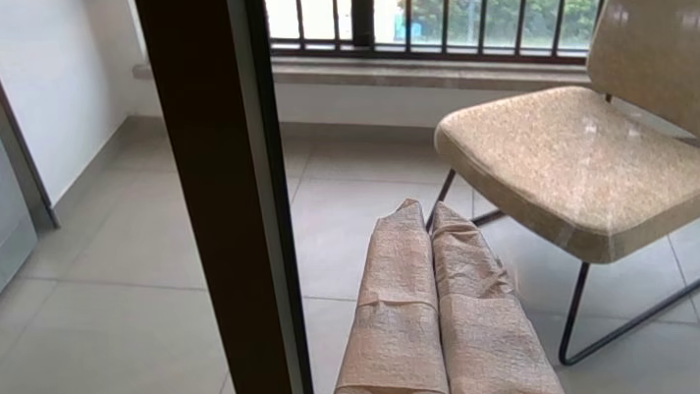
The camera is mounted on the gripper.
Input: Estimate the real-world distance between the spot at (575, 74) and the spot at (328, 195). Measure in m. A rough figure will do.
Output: 0.7 metres
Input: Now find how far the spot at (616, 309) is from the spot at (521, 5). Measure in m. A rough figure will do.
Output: 0.9 metres
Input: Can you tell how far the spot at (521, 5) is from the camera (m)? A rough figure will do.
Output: 1.8 metres
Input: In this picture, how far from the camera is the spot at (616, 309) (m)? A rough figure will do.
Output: 1.4 metres
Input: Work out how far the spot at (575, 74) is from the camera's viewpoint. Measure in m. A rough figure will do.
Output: 1.7 metres
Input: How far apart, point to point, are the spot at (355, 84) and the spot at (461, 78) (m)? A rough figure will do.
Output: 0.3 metres
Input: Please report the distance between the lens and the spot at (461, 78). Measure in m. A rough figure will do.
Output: 1.8 metres
